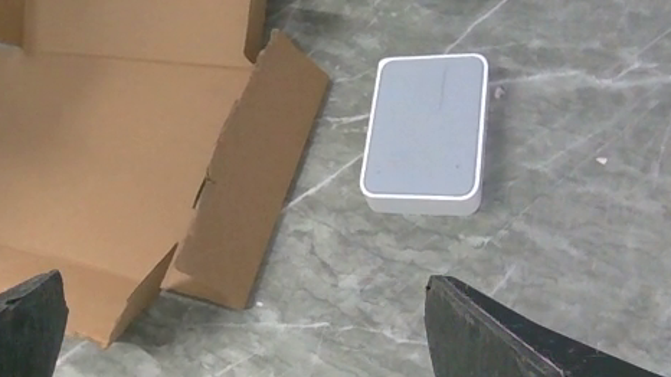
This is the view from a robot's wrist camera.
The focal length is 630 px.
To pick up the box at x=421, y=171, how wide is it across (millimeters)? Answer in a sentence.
The breadth of the box at x=421, y=171 is about 70 millimeters.

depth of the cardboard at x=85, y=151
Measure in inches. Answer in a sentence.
The depth of the cardboard at x=85, y=151 is 19.8 inches.

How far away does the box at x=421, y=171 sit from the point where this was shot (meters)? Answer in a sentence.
Along the camera's viewing axis, the box at x=421, y=171 is 0.370 meters out.

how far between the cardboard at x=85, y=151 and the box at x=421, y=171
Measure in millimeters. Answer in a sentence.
The segment joining the cardboard at x=85, y=151 and the box at x=421, y=171 has a length of 273 millimeters.

